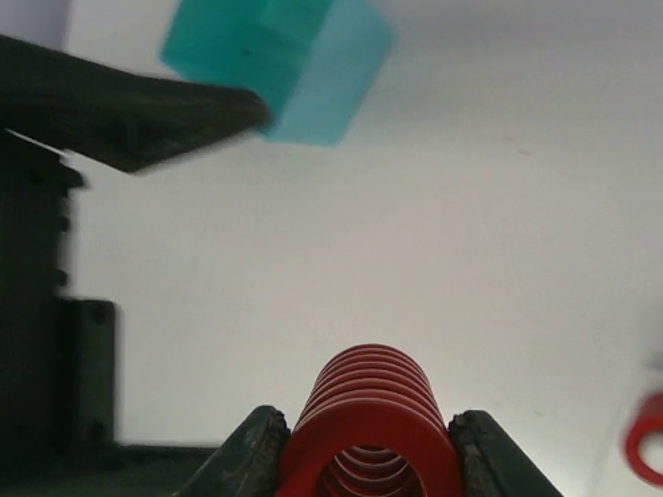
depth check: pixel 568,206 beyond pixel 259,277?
no

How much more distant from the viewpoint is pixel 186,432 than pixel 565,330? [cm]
17.7 centimetres

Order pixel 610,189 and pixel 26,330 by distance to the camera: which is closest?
pixel 26,330

